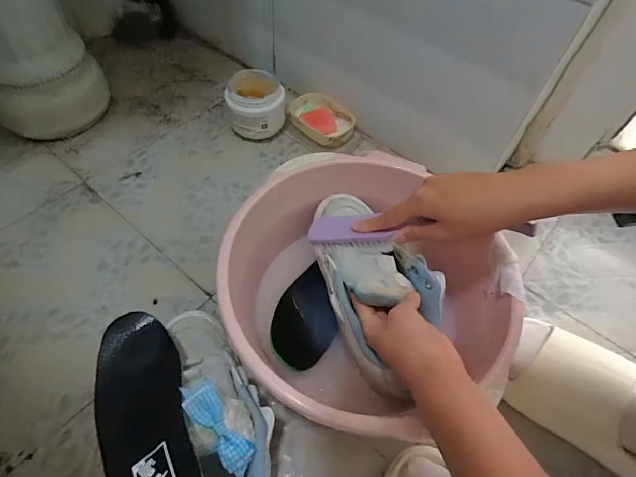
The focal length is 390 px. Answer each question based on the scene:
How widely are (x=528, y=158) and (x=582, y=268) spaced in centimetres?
20.1

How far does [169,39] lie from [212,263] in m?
0.573

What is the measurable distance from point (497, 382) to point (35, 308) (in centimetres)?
53.0

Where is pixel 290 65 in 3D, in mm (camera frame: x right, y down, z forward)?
(-52, -320, 716)

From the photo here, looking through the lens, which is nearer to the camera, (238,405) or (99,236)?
(238,405)

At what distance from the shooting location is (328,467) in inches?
16.01

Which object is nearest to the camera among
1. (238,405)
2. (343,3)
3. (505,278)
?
(238,405)

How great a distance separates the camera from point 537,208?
313 millimetres

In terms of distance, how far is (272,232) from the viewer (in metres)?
0.491

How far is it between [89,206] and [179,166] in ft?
0.482

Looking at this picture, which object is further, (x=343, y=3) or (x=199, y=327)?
(x=343, y=3)

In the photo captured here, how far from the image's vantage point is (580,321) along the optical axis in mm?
515

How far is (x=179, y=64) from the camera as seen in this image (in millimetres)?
797

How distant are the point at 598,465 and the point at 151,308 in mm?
544

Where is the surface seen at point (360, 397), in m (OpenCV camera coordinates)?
(0.045, 0.169, 0.410)

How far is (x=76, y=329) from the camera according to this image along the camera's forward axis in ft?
1.537

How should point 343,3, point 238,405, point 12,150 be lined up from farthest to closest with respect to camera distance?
point 12,150
point 343,3
point 238,405

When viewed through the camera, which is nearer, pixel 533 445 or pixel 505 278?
pixel 505 278

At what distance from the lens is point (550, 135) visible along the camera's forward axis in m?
0.591

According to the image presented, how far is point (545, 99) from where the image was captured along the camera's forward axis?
55.5cm

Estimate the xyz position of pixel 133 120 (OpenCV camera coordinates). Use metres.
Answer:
(-0.334, -0.213, 0.697)

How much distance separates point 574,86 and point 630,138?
12.3 cm

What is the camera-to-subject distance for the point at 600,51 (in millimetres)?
498
